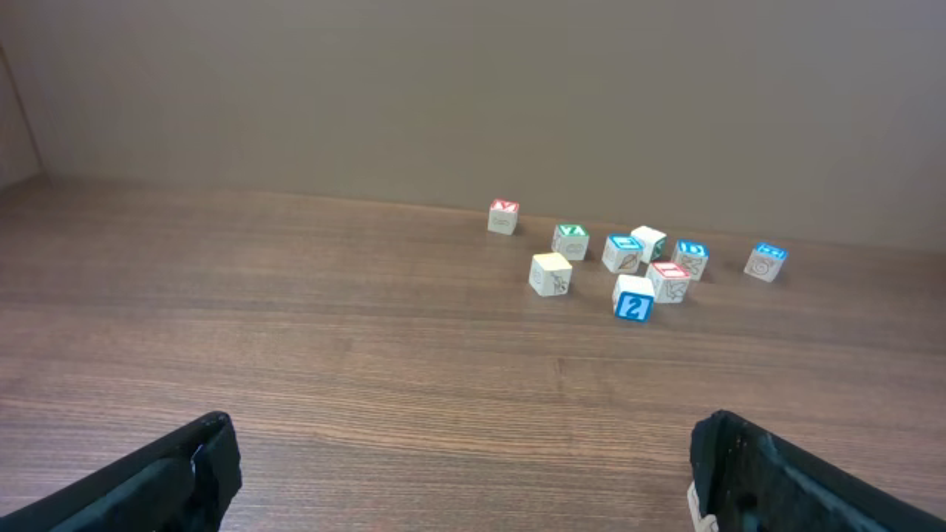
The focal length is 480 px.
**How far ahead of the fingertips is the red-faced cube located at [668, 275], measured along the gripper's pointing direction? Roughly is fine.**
34 cm more.

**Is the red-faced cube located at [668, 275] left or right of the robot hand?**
Right, no doubt.

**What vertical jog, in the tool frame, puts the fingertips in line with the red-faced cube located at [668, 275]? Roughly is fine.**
Go 14 cm down.

